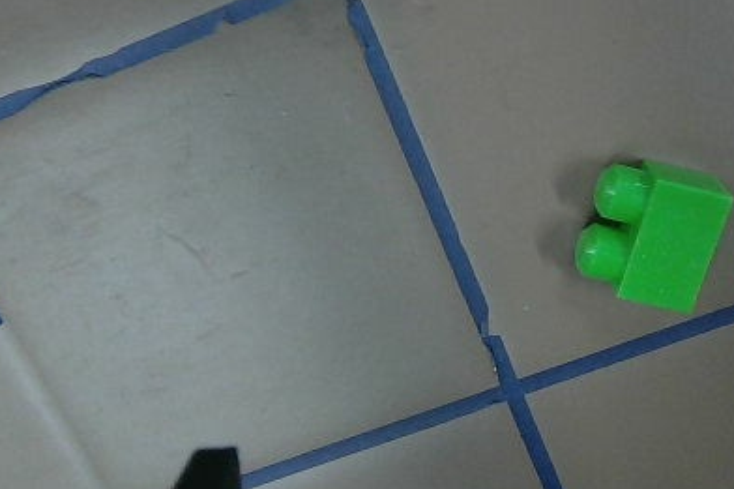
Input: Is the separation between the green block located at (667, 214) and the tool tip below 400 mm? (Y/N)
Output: Y.
